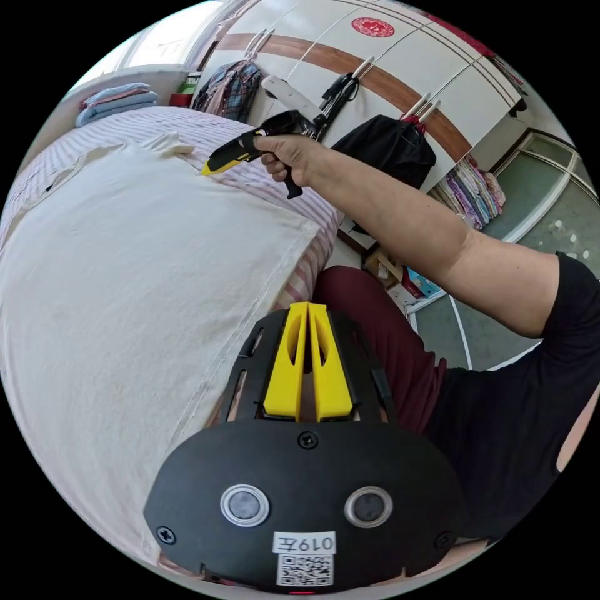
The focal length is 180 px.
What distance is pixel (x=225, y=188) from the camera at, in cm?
34.3 cm
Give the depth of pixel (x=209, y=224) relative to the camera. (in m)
0.272 m
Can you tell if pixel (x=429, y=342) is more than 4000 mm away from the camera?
nope
